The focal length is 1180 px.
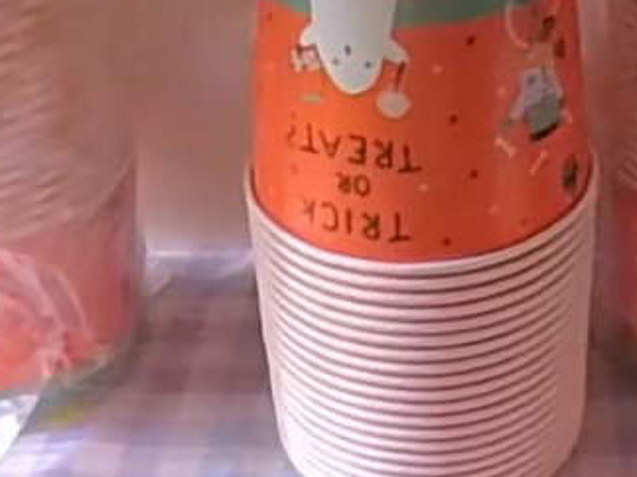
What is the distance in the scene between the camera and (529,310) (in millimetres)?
542

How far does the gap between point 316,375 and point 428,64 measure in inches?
7.09

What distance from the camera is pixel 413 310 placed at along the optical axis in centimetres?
52.6

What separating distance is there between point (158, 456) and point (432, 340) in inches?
7.27

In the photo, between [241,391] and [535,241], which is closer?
[535,241]

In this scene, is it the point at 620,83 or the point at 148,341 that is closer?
the point at 620,83

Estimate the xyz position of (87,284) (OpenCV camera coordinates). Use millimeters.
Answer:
(-114, 23, 598)

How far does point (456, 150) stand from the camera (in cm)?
46.9

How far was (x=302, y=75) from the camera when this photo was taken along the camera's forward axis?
0.472 metres

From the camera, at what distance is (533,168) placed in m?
0.490

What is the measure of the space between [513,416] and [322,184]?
15.7cm

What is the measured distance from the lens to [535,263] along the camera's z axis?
52.8cm

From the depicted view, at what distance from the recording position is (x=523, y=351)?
0.552 meters

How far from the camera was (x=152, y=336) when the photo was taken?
71.7 cm

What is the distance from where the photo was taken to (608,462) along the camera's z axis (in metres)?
0.599

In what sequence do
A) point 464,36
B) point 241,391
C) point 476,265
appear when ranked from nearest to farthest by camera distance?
1. point 464,36
2. point 476,265
3. point 241,391

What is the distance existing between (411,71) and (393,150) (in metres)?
0.035

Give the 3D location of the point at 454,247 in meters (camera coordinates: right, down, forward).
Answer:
(0.057, 0.004, 0.493)

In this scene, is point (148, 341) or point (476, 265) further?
point (148, 341)

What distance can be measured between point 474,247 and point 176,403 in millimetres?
238

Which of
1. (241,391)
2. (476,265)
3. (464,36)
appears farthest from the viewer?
(241,391)

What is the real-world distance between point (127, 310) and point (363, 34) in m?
0.263

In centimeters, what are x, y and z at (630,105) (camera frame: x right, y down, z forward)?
(14.4, -6.2, 53.3)
